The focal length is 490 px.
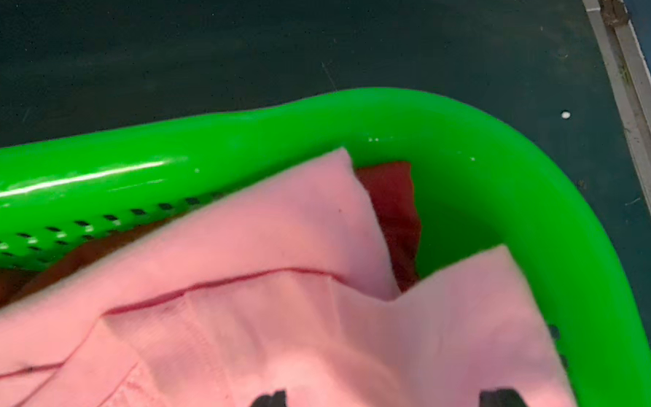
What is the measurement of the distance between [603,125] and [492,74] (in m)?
0.06

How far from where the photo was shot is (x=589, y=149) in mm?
240

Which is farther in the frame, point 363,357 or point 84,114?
point 84,114

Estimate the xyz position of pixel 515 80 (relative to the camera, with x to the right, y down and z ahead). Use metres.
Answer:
(0.101, -0.061, 0.245)

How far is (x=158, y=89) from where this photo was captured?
0.779 ft

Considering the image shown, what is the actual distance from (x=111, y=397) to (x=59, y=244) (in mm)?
50

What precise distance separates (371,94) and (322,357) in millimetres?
72

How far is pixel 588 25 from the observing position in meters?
0.25

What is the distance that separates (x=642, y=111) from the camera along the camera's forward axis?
0.934 ft

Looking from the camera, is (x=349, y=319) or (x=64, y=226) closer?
(x=349, y=319)

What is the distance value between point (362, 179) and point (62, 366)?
0.10 m

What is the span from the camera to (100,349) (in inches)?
6.15

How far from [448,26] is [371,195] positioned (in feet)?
0.43

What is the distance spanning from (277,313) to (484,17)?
0.19 m

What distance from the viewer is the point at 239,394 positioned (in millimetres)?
142

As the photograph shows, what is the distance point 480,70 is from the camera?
0.805 ft

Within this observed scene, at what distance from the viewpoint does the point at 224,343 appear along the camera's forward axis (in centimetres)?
14.2

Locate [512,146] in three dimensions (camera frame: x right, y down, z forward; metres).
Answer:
(0.058, -0.017, 0.145)

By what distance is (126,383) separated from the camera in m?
0.16

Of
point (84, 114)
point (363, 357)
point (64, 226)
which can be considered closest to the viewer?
point (363, 357)

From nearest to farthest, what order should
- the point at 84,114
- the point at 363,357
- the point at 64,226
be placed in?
the point at 363,357, the point at 64,226, the point at 84,114

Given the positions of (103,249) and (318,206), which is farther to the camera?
(103,249)

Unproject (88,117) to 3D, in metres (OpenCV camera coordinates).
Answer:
(-0.107, -0.038, 0.234)
